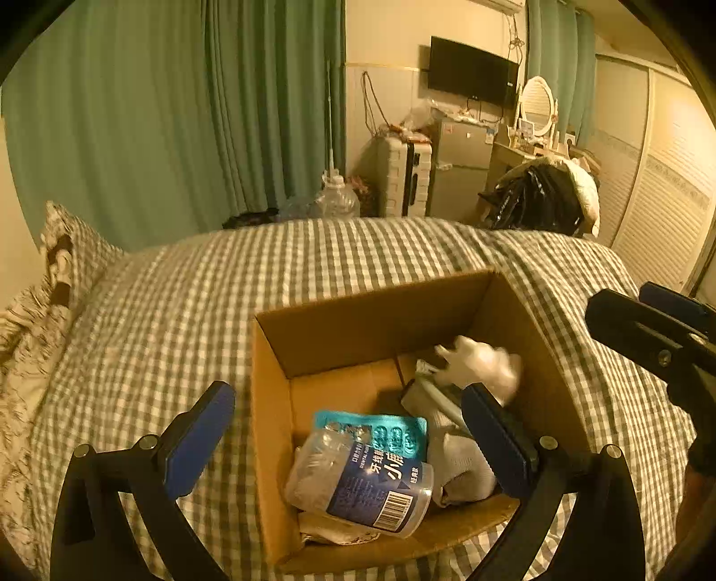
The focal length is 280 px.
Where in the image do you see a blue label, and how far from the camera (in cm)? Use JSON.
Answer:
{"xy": [362, 487], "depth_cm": 13.7}

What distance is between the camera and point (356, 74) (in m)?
1.383

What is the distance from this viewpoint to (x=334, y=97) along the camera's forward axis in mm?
1522

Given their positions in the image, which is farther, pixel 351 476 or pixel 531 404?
pixel 531 404

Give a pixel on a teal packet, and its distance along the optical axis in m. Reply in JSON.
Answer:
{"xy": [381, 433], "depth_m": 0.209}

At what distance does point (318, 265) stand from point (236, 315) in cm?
13.8

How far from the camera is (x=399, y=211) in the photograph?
1.667 meters

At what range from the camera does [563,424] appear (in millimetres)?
145

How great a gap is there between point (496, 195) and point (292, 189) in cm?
144.2

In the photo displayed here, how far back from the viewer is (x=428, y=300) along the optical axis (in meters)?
0.235

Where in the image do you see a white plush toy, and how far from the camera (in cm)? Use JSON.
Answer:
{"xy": [479, 364], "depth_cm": 19.6}

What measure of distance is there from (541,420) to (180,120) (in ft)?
5.712

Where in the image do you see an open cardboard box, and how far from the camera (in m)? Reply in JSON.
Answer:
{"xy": [358, 326], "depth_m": 0.238}

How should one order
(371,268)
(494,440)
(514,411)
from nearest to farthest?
(494,440) → (514,411) → (371,268)

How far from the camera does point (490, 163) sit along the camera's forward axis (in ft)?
5.160

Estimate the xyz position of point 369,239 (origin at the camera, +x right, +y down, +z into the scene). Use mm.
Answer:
(35, -105, 432)

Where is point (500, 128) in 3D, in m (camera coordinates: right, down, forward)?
(1.152, -1.337, 1.520)

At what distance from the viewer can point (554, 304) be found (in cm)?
32.2

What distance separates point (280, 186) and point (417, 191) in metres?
1.032

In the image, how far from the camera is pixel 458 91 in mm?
1403
